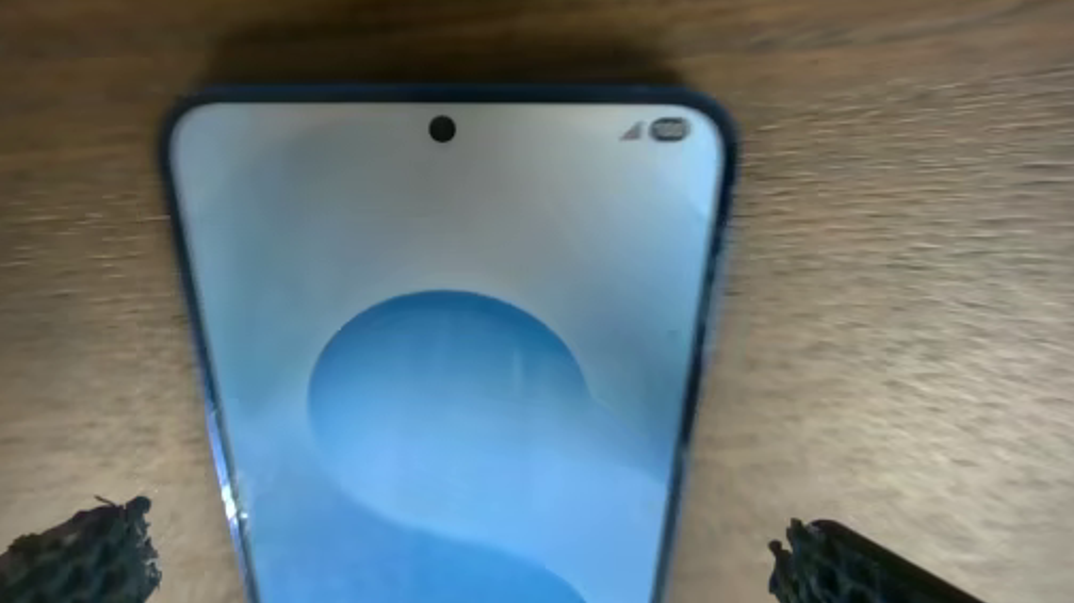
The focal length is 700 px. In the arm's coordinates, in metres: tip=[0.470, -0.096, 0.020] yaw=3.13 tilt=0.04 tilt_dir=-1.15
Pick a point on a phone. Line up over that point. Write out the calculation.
Phone: pixel (450, 239)
Going straight down, the gripper lands at: (474, 480)
Offset right in the image ≈ -0.003 m
Offset up in the image ≈ 0.040 m
Image right, in the arm's axes = (cos(yaw), sin(yaw)) = (cos(3.13), sin(3.13)) = (-1.000, 0.012)
Image up, in the arm's axes = (-sin(yaw), cos(yaw)) = (-0.012, -1.000)
Move = offset right · image right + offset up · image up = -0.003 · (-1.000, 0.012) + 0.040 · (-0.012, -1.000) = (0.003, -0.040) m
New position = tip + move = (0.470, -0.096) + (0.003, -0.040) = (0.473, -0.136) m
Length of the move = √(0.003² + (-0.040)²) = 0.040 m
Lined up before the move (within 0.02 m)? 0.040 ≥ 0.02, so no
